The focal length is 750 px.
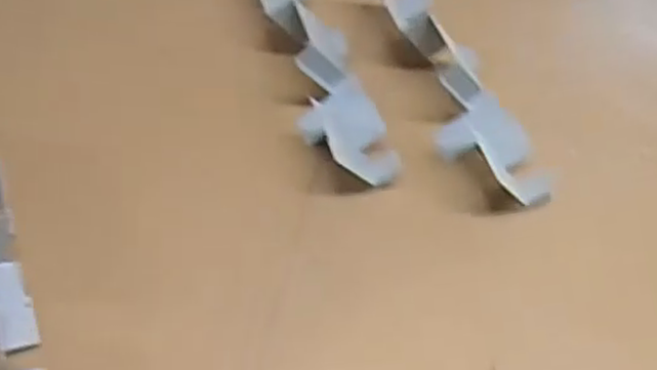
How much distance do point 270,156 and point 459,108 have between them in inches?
8.26

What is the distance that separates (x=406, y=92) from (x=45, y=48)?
1.336ft

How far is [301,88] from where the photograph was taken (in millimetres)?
835

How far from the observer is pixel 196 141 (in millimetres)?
816

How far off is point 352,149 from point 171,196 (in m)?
0.198

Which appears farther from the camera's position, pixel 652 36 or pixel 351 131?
pixel 652 36

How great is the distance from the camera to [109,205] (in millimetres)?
779

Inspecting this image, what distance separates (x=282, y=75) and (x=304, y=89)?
3.2cm

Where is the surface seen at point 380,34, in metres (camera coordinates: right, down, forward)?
(0.061, -0.177, 0.868)

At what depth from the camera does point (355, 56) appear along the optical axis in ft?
2.824

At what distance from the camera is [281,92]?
0.835 meters

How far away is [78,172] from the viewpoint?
78.4 cm

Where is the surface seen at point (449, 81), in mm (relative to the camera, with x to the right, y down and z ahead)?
(131, -112, 803)

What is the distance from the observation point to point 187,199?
0.794 meters

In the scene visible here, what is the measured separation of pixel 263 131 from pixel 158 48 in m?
0.153

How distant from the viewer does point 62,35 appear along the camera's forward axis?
0.840m

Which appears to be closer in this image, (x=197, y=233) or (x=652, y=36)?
(x=197, y=233)

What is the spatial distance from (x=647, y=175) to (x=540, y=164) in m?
0.107

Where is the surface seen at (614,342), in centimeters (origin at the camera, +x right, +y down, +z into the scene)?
(25.6, 14.1, 67.7)

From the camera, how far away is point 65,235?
2.486ft
